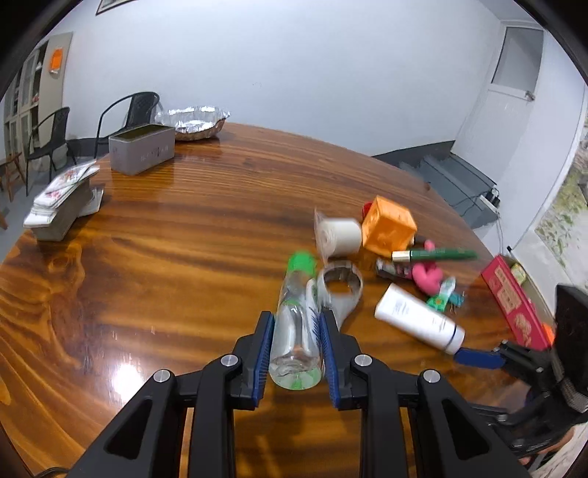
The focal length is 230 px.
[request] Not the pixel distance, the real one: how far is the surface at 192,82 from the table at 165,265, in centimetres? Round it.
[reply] 195 centimetres.
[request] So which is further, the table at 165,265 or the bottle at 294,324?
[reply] The table.
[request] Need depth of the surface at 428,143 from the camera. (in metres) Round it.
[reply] 1.65 metres.
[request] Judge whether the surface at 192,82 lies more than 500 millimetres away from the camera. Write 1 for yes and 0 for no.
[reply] 1
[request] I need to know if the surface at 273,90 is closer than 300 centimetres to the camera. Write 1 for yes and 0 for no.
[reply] 1
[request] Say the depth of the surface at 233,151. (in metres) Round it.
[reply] 0.41 metres.
